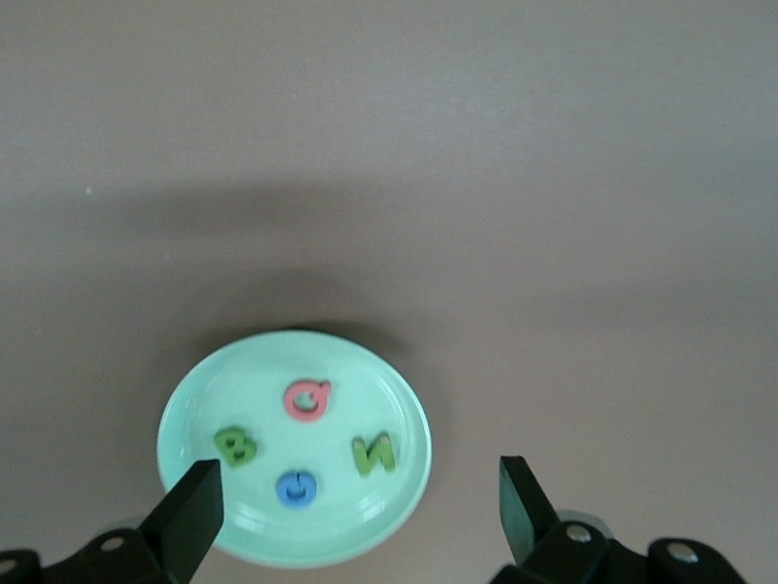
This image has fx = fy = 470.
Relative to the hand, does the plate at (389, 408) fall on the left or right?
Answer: right
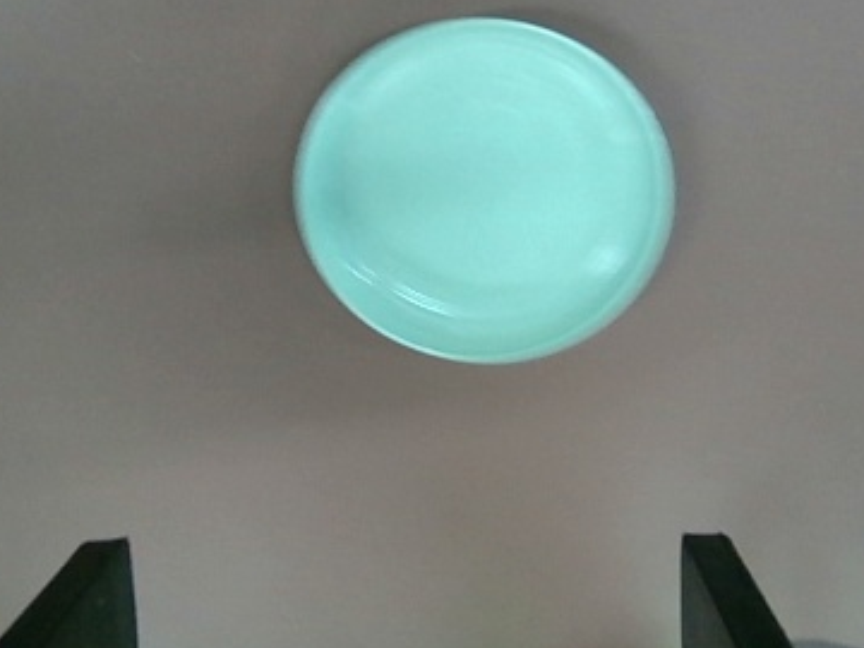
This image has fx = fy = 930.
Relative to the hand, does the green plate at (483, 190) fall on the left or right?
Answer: right
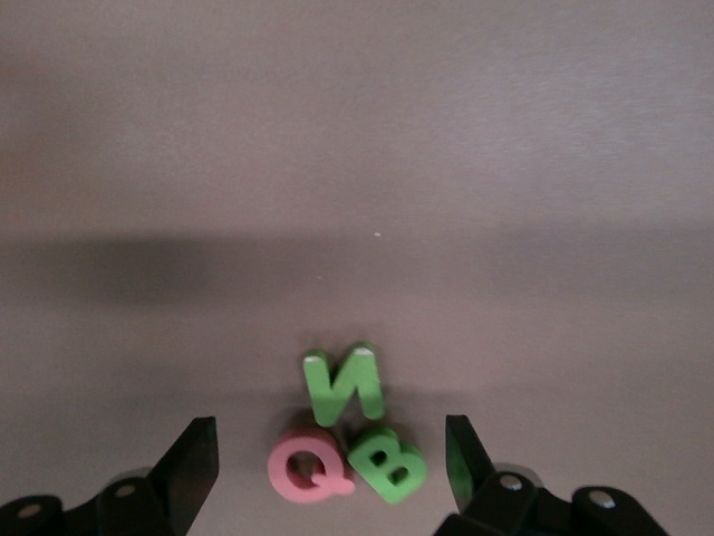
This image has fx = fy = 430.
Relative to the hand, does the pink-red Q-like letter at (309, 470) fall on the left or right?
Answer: left
